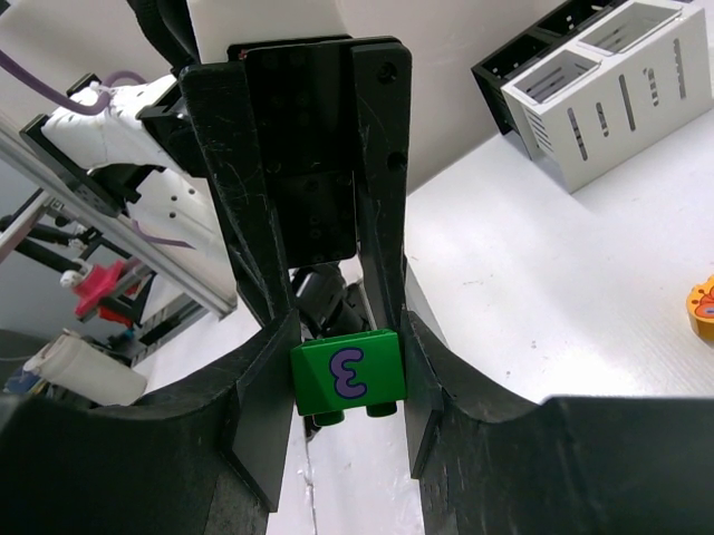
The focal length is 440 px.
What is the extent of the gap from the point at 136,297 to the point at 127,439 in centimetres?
139.0

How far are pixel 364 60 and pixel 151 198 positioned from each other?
15.45 inches

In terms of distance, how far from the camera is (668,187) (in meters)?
0.485

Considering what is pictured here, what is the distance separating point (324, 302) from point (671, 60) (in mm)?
471

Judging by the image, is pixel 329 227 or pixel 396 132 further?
pixel 329 227

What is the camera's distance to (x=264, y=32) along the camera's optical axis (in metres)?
0.157

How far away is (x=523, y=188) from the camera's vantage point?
619 mm

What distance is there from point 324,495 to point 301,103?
45.0 cm

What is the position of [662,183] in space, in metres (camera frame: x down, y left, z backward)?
(-0.092, -0.336, -0.493)

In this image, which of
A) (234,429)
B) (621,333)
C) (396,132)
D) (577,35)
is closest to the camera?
(234,429)

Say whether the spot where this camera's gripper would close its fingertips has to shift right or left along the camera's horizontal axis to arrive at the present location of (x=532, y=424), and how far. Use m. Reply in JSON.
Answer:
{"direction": "right", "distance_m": 0.020}

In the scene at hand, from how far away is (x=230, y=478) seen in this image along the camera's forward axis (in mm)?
74

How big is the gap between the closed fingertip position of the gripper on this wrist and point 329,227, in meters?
0.068

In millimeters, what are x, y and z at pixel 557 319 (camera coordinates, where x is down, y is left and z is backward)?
(58, -202, -461)

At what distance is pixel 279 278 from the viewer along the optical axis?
15.9cm

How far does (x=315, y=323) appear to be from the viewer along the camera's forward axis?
1.688 feet

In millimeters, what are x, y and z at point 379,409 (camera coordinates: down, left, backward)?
(46, -4, -138)

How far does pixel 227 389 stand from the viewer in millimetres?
80

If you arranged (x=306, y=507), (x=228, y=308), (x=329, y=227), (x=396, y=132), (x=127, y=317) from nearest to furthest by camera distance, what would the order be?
(x=396, y=132) → (x=329, y=227) → (x=306, y=507) → (x=228, y=308) → (x=127, y=317)

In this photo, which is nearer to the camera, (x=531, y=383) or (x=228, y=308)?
(x=531, y=383)

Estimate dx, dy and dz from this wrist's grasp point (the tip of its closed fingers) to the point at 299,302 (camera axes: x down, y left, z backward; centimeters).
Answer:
(2.5, 7.2, -35.7)

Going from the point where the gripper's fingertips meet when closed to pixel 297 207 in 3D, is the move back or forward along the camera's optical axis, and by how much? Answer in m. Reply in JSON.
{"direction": "forward", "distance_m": 0.046}

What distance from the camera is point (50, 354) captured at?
741 millimetres

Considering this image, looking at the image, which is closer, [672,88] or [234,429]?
[234,429]

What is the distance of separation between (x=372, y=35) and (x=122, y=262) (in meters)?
1.152

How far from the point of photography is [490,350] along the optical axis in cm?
48.3

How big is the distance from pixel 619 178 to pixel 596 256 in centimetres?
12.3
